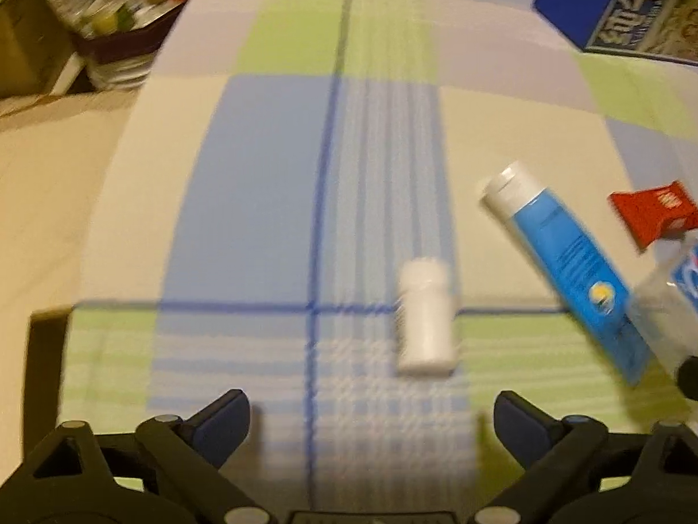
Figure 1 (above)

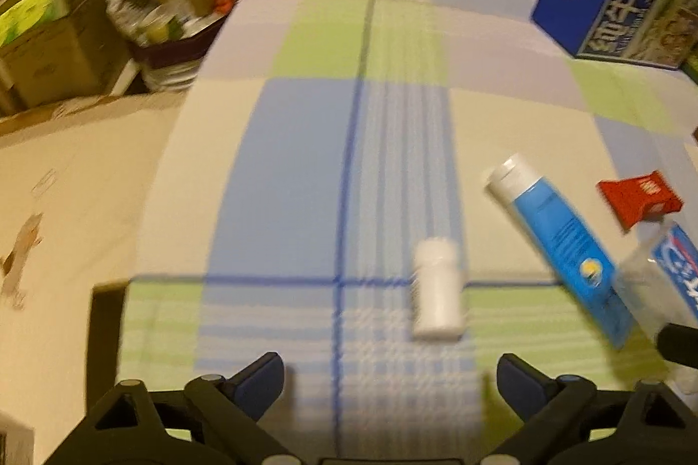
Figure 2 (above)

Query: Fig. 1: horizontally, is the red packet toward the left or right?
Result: right
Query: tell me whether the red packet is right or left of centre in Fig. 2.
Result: right
